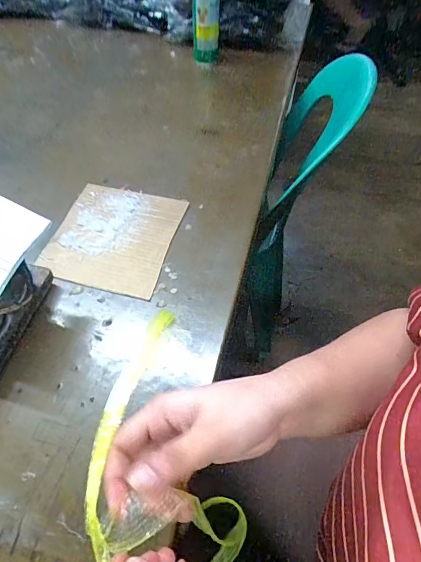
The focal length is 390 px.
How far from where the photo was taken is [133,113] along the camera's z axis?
38.30 inches

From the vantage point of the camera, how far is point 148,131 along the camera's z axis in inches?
38.47

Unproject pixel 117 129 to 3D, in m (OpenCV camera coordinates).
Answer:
(-0.243, -0.393, 1.005)

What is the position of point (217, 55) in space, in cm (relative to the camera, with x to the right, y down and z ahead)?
(1.4, -44.8, 77.5)

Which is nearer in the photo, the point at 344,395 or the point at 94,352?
the point at 344,395

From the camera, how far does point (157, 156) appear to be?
41.60 inches

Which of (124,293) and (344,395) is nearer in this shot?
(344,395)

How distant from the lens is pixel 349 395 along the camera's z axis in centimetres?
28.9

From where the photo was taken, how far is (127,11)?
84.9 cm

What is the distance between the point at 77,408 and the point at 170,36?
79.3cm

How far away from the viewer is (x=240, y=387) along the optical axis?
253 mm

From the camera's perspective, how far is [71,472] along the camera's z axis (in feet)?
1.142

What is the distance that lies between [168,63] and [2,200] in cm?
62.1

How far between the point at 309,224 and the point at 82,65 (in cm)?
85.4

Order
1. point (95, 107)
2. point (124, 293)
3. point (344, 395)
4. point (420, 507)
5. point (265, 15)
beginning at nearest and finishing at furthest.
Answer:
point (420, 507), point (344, 395), point (124, 293), point (265, 15), point (95, 107)

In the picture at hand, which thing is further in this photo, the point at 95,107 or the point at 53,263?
the point at 95,107

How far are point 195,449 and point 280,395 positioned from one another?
0.068 meters

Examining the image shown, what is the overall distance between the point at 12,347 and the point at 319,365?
0.313 meters

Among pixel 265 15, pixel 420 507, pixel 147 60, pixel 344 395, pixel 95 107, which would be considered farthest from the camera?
pixel 95 107

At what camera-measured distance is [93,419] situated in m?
0.375

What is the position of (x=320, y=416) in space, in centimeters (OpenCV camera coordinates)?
(7.9, 9.7, 28.0)

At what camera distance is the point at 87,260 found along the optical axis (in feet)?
1.603

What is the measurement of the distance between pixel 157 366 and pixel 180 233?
19.1 cm
